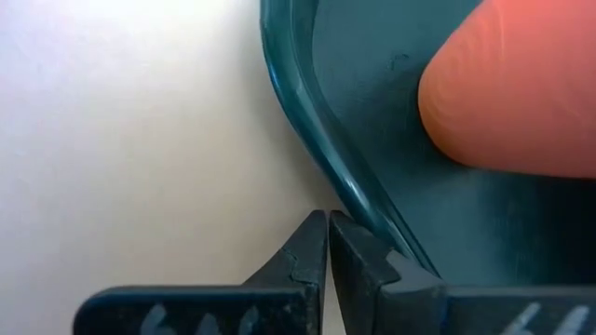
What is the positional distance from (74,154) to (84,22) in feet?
0.144

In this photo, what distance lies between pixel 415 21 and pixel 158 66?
0.104m

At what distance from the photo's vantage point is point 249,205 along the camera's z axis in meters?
0.110

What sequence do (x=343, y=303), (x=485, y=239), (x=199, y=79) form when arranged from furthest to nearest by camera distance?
(x=485, y=239) → (x=199, y=79) → (x=343, y=303)

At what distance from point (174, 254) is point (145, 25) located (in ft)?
0.261

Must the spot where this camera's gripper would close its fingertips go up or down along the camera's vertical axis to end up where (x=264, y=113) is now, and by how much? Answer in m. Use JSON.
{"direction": "up", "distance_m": 0.041}

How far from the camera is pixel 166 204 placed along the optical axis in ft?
0.333

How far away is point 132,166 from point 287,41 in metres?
0.066

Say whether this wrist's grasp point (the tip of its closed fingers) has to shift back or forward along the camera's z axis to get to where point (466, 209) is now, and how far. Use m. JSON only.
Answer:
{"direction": "forward", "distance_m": 0.023}

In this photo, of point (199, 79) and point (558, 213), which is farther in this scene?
point (558, 213)

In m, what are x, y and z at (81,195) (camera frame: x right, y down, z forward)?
(-0.069, 0.008, 0.095)

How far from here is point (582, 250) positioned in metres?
0.144

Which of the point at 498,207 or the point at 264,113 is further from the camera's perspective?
the point at 498,207

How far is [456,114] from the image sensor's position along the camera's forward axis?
0.352 feet

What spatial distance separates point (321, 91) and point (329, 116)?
1.2 centimetres

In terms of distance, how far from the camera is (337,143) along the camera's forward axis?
103mm

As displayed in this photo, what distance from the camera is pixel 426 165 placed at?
12.8 centimetres

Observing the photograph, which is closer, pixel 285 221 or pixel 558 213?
pixel 285 221

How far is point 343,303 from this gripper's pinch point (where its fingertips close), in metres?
0.031

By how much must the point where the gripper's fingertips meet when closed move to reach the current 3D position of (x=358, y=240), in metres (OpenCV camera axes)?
(0.005, -0.001, -0.030)

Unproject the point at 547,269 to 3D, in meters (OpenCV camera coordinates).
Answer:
(0.117, 0.047, 0.141)

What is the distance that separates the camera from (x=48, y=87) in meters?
0.094

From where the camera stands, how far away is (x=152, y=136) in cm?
10.2

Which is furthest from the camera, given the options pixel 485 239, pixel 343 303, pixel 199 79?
pixel 485 239

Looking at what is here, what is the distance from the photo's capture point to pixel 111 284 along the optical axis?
3.76 inches

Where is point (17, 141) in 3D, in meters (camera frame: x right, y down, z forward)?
(-0.086, -0.009, 0.090)
